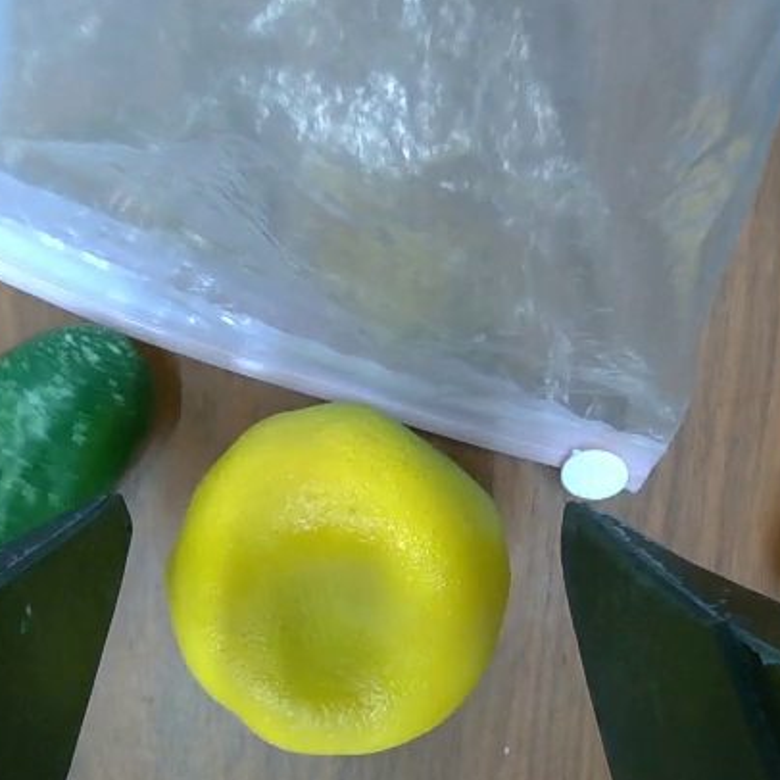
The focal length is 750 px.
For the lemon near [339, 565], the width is 3 in.
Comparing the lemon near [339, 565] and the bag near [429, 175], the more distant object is the bag.
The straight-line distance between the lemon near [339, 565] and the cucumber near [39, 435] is 3 in.
